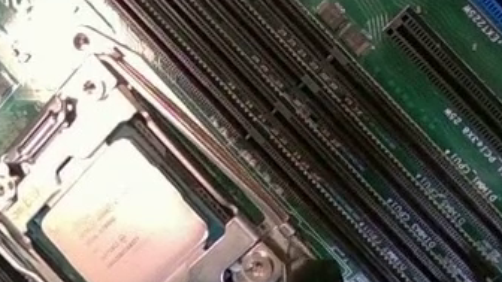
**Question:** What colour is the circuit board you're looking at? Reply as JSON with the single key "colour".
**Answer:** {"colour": "green"}

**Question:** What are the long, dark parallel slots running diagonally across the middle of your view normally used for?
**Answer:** Holding memory (RAM) modules

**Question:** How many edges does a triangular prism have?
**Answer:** A triangular prism has nine edges.

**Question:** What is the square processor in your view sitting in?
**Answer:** The processor is sitting in a socket with a metal frame around it.

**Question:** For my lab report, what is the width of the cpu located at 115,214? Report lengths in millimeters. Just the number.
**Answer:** 37

